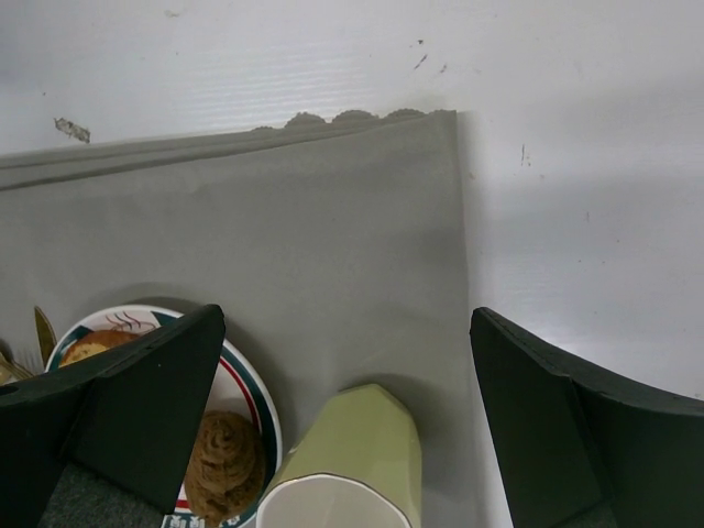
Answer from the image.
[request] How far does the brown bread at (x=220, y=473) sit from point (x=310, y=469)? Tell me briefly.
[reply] 0.099 m
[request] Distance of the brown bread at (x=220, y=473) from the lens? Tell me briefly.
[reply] Estimated at 0.275 m.
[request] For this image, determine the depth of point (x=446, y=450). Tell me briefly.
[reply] It's roughly 0.301 m from the lens.
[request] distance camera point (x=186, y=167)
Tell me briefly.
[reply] It's about 0.283 m away.
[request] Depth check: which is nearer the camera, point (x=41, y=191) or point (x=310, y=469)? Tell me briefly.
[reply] Pretty sure it's point (x=310, y=469).
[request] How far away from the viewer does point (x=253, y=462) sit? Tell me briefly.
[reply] Roughly 0.297 m.
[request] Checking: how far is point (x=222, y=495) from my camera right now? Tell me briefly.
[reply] Looks like 0.279 m.
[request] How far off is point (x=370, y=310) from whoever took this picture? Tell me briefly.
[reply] Estimated at 0.295 m.
